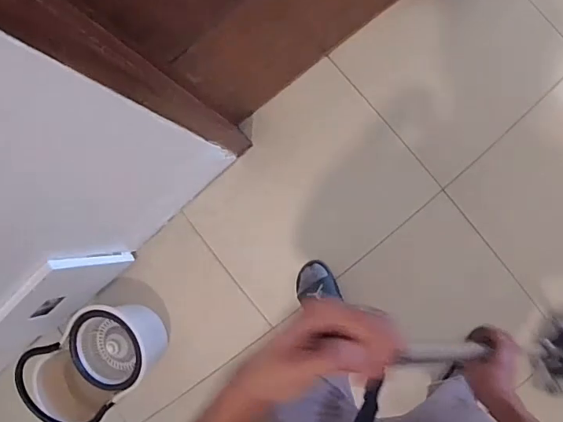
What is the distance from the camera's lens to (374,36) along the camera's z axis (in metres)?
1.254

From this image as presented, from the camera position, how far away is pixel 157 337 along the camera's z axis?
126.8 cm

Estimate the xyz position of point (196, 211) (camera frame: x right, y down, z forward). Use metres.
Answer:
(-0.235, 0.002, 1.323)

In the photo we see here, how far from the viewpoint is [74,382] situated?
4.422 ft

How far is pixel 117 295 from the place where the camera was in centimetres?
135.3

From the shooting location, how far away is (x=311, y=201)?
4.185 ft

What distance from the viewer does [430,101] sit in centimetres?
124.8

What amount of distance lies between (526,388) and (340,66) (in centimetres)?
105.2

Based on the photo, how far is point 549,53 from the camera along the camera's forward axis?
1175mm

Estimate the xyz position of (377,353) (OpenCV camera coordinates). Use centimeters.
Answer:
(6.9, 10.6, 34.2)

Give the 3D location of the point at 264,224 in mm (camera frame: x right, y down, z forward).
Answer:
(-43, 35, 1281)

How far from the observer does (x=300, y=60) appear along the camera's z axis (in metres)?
1.237

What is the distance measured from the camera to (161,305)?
1.351 m

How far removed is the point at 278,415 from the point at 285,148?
2.608 feet
